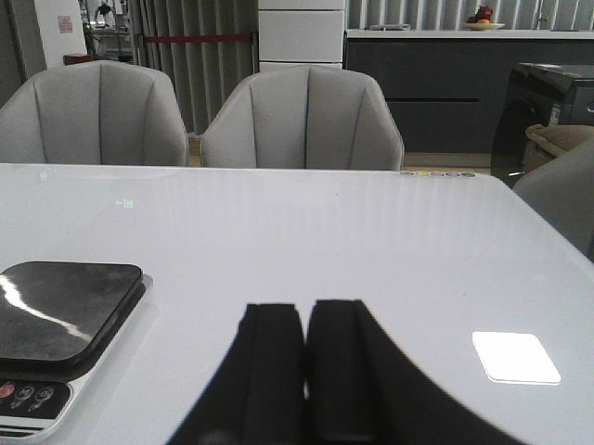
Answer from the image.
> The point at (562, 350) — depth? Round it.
16 in.
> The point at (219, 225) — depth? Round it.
25 in.
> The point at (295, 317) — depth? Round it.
4 in.
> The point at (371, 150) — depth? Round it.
41 in.
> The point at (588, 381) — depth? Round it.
14 in.
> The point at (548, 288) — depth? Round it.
19 in.
